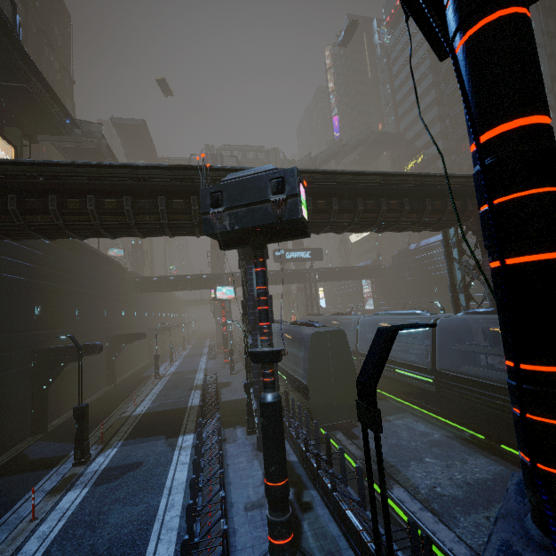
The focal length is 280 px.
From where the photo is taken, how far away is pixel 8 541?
8.13m

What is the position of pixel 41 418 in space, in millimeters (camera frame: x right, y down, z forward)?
(-13850, 8222, 16551)

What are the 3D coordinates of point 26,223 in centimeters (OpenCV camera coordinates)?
(-1008, -219, 1139)

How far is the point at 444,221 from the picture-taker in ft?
53.2

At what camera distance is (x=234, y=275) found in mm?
42128

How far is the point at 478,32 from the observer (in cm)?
117

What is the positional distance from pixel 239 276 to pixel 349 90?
227 feet

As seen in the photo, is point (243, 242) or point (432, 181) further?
point (432, 181)

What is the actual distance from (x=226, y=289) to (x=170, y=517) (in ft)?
83.8

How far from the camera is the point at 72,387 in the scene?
21628 mm

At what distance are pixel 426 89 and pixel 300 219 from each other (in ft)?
194

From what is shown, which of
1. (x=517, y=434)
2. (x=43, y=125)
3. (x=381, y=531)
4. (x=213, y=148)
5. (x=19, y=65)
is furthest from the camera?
(x=213, y=148)

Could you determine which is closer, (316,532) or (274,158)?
(316,532)

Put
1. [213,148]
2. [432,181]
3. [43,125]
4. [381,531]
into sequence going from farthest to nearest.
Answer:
[213,148] > [43,125] > [432,181] > [381,531]

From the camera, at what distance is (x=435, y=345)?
15.3 m

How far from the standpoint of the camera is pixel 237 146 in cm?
7110

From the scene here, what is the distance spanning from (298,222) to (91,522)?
11.0m

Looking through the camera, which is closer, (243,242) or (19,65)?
(243,242)

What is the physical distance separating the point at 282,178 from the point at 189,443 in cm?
1309

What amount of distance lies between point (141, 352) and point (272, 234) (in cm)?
4234

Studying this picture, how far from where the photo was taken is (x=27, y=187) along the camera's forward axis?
36.0ft

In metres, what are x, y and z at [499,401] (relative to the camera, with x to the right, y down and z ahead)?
(9.07, 5.03, 11.60)

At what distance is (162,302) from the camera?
2416 inches
